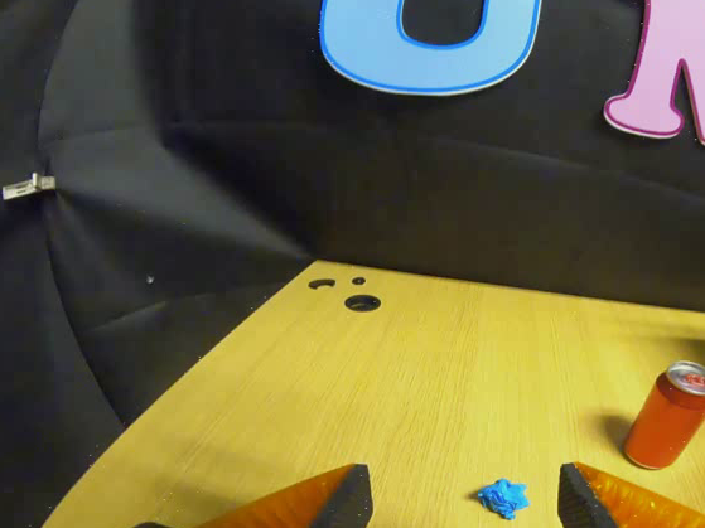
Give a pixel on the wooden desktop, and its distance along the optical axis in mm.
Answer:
(433,383), 421 mm

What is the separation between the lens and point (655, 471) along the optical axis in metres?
0.25

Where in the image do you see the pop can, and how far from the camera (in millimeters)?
(671, 416), 236 millimeters

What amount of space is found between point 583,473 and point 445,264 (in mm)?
549

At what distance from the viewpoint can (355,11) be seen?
0.46 m

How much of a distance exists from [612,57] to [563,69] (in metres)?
0.07

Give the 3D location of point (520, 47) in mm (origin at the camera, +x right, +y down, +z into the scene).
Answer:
(193, -329, 425)

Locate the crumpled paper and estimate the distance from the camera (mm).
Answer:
[506,498], 244 mm

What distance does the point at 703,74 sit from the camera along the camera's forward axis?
13.24 inches

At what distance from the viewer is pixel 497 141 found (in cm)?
50.8

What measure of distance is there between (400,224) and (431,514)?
479 millimetres

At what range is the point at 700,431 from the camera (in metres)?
0.28

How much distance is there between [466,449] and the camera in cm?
32.0

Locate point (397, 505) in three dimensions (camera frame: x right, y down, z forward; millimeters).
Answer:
(23, 212, 261)

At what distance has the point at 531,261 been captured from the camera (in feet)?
1.94

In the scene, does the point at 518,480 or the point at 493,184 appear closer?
the point at 518,480

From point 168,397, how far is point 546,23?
0.68 m

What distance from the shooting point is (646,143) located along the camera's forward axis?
0.42 meters

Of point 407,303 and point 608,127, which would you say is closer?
point 608,127

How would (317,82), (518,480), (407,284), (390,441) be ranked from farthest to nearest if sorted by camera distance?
(407,284), (317,82), (390,441), (518,480)
